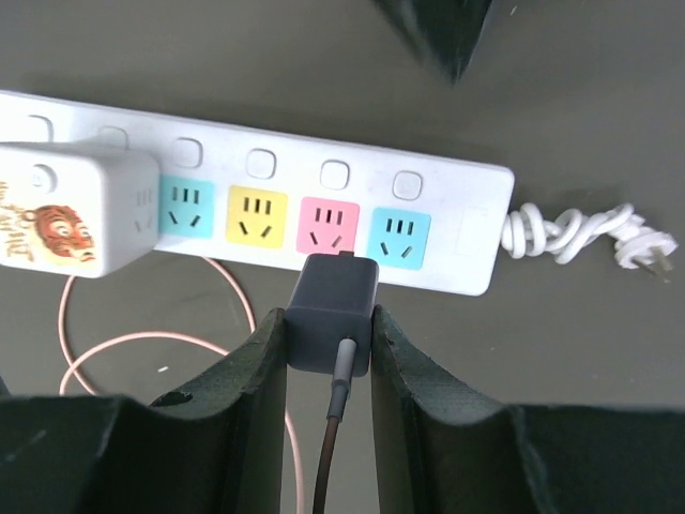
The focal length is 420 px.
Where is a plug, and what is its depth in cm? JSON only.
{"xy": [329, 311], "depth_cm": 12.9}
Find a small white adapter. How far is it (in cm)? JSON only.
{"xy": [77, 200], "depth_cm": 18.3}
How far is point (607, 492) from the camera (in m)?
0.030
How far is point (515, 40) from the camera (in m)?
0.246
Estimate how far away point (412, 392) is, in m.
0.078
